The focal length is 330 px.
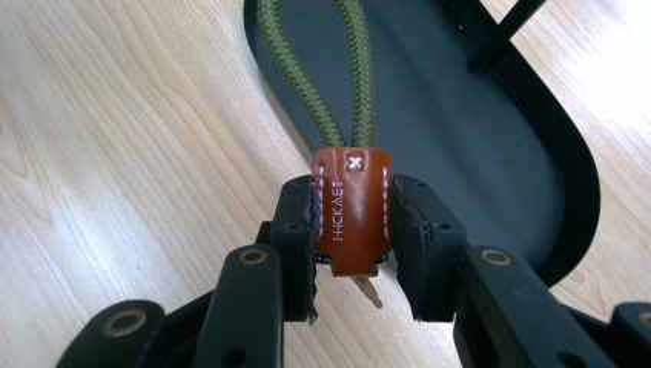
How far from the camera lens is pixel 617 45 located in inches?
10.06

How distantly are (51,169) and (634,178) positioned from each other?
42.6 cm

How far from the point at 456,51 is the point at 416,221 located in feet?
0.728

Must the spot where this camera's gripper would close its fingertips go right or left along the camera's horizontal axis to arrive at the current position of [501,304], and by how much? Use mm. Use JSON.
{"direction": "right", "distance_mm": 21}

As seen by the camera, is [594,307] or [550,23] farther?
[550,23]

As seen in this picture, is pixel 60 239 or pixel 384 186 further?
pixel 60 239

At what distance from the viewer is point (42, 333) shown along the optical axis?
227 mm

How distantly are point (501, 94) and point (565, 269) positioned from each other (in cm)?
13.0

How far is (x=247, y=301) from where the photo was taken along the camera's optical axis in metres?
0.058

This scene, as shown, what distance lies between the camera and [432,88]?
251 millimetres

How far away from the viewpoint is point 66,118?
248mm

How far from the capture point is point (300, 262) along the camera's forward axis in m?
0.076

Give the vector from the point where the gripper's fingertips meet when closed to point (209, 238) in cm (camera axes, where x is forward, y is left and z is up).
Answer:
(12.3, 9.0, -3.2)

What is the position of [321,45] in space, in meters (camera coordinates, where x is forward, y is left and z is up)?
(0.256, 0.003, 0.107)

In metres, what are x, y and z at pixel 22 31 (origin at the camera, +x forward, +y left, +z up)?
(0.258, 0.235, 0.118)

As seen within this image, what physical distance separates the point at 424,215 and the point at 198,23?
254 millimetres

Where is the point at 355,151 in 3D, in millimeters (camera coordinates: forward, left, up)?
(95, -9, 9)

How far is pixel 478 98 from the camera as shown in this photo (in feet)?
0.817

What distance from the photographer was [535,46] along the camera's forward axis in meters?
0.256

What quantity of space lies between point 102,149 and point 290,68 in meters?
0.213

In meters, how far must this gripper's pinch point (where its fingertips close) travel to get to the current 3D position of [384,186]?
0.018

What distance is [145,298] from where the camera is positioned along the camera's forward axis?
0.230m

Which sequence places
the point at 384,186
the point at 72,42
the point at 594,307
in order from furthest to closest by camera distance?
the point at 72,42
the point at 594,307
the point at 384,186

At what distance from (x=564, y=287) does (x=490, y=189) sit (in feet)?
0.275

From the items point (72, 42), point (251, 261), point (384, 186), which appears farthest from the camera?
point (72, 42)

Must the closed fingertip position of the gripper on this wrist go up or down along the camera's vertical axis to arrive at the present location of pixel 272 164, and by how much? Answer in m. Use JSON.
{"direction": "up", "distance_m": 0.020}

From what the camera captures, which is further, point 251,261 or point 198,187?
point 198,187
